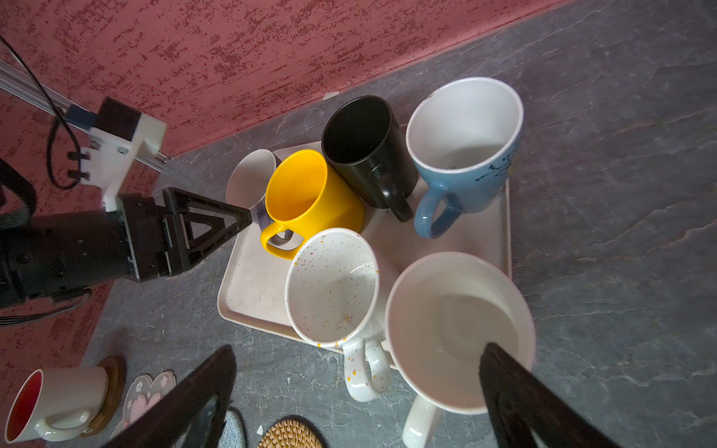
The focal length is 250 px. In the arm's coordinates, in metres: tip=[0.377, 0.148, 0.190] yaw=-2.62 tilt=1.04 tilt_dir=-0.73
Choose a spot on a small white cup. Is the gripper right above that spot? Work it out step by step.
Small white cup: pixel (340, 280)
Spot straight below the gripper: (412, 360)
Error right in the image ≈ -0.096 m
Error up in the image ≈ 0.077 m
Image right, in the arm's axes = (cos(yaw), sin(yaw)) = (cos(-2.62), sin(-2.62)) = (-0.867, -0.498)
Image up, in the arm's axes = (-sin(yaw), cos(yaw)) = (0.498, -0.867)
Move = error right · image right + error up · image up = -0.096 · (-0.867, -0.498) + 0.077 · (0.498, -0.867) = (0.122, -0.019) m
Target = tip + move = (0.377, 0.148) + (0.122, -0.019) = (0.499, 0.129) m
Distance to move = √(0.122² + (-0.019)²) = 0.123 m
Lined up (within 0.02 m)? 0.123 ≥ 0.02, so no
